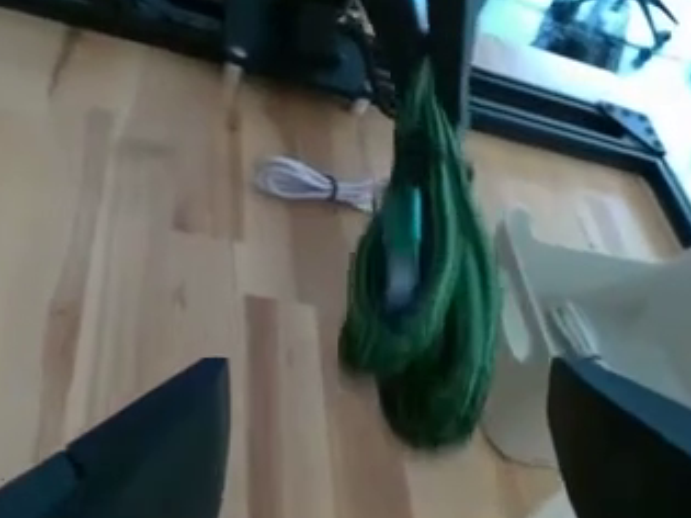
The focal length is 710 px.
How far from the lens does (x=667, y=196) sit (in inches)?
26.59

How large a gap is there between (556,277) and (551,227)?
0.342 feet

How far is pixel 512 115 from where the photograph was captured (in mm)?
649

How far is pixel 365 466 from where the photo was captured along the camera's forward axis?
1.235 feet

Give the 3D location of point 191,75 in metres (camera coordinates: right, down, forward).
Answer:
(-0.115, -0.137, 0.532)

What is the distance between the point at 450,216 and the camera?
0.151 meters

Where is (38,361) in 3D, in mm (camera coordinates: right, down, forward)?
(-149, 50, 343)

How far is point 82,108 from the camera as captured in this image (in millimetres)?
465

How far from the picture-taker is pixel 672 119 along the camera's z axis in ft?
9.676

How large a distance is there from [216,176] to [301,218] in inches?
2.48

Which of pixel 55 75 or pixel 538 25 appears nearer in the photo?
pixel 55 75

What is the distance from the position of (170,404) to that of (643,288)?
1.619 feet

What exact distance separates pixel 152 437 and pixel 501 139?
1.982 feet

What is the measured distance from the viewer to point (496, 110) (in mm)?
643

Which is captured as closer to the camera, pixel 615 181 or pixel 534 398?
pixel 534 398

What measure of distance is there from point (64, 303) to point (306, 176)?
18.2cm

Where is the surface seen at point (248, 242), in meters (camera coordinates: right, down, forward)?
(-0.060, -0.010, 0.446)

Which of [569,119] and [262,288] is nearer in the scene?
[262,288]

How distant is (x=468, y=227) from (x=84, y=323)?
0.887ft

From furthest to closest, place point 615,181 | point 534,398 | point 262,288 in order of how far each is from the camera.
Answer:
point 615,181 → point 262,288 → point 534,398

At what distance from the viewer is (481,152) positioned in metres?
0.618

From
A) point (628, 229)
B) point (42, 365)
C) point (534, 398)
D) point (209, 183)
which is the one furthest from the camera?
point (628, 229)

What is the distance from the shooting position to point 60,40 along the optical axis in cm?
50.0
